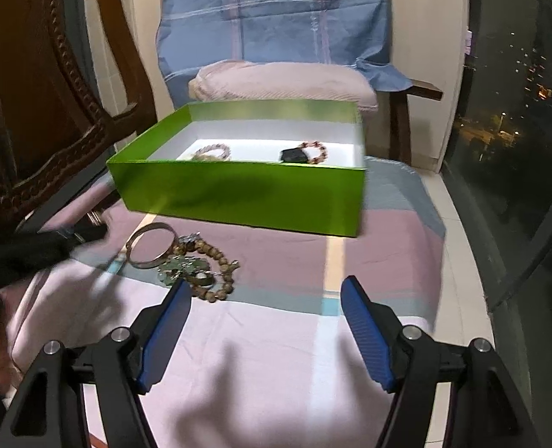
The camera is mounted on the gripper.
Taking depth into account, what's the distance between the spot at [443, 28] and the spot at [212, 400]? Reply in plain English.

Around 1259 millimetres.

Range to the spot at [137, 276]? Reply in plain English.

218 millimetres from the camera.

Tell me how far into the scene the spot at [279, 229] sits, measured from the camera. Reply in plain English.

About 255 millimetres from the camera.

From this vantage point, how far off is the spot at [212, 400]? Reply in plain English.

138 millimetres, roughly.

